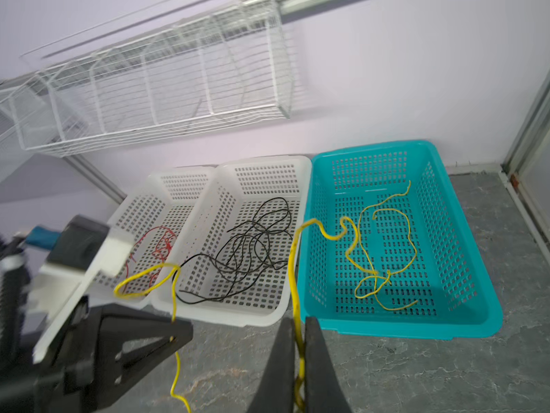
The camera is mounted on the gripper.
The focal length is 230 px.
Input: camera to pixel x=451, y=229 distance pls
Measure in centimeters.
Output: The estimated depth of pixel x=451, y=229 from the camera is 35.3 cm.
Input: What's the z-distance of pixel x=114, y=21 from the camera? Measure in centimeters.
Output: Relative to the camera, pixel x=114, y=21 sits at a depth of 44.8 cm.
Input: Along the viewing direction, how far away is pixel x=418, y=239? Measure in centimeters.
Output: Measured from the camera, pixel x=418, y=239 is 44.1 cm away.
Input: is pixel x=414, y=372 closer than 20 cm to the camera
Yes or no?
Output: No
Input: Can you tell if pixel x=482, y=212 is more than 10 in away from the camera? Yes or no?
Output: Yes
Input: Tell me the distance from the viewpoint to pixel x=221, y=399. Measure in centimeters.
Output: The distance from the camera to pixel x=221, y=399 is 41.2 cm.
